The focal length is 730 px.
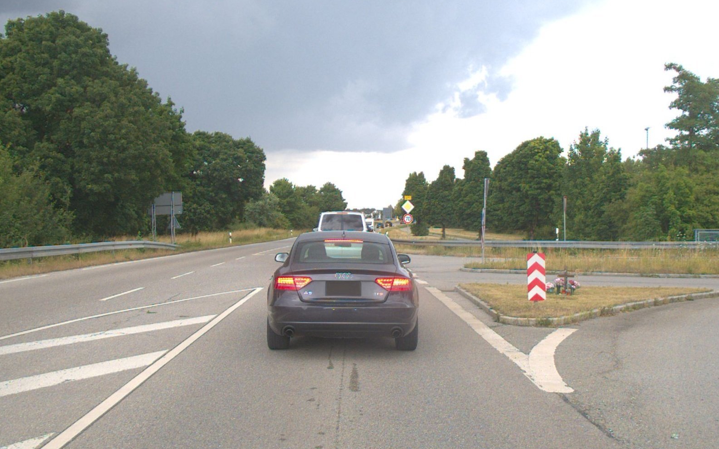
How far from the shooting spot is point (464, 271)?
24.9 meters

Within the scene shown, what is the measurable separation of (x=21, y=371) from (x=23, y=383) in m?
0.53

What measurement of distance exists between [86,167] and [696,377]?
108ft

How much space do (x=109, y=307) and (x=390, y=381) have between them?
753 cm

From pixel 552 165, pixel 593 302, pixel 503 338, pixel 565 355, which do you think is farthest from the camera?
pixel 552 165

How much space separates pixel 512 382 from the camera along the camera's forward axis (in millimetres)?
7103

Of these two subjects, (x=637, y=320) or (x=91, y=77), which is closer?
(x=637, y=320)

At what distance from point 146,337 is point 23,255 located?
45.4ft

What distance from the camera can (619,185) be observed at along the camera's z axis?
4773 centimetres

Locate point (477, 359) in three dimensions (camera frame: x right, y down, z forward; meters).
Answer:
(1.35, 1.47, 8.44)

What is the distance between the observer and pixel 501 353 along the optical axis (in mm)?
8877

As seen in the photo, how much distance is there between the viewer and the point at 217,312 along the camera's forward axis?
41.4 ft

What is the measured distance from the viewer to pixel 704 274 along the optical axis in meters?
23.5

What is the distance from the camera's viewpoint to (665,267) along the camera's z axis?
79.6ft

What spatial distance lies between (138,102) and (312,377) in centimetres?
3264

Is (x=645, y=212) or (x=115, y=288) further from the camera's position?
(x=645, y=212)

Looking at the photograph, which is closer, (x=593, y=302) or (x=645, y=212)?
(x=593, y=302)

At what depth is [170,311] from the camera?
1277cm

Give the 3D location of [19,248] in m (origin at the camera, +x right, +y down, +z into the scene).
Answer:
(-11.38, 0.76, 24.66)

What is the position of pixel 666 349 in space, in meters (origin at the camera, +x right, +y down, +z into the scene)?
(3.81, 1.48, 9.10)

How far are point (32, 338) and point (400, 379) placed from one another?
16.8ft

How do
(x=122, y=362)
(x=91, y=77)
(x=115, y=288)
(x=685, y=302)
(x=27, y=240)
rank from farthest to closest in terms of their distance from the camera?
(x=91, y=77)
(x=27, y=240)
(x=115, y=288)
(x=685, y=302)
(x=122, y=362)

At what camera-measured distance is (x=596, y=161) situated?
2158 inches
